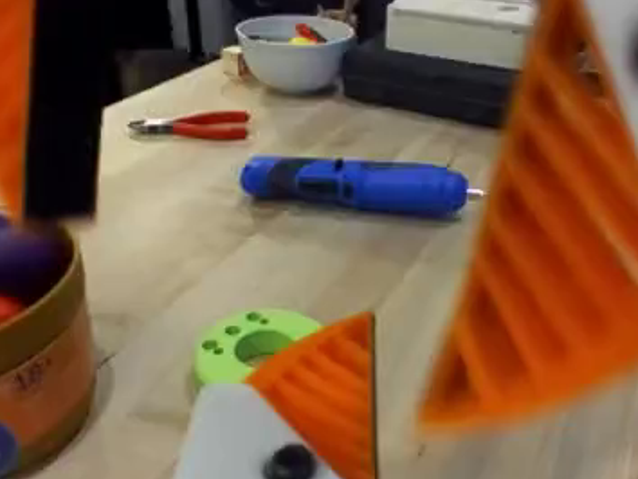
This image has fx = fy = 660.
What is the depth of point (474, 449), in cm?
37.6
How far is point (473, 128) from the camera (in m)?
0.79
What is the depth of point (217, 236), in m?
0.56
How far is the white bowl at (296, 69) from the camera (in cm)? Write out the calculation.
Physical span ≈ 12.2 cm
Edge pixels: (244, 54), (343, 54)
Span in pixels = 343 - 244 = 99 px
Depth = focal length × physical span / span in pixels = 660 × 12.2 / 99 = 81.3 cm
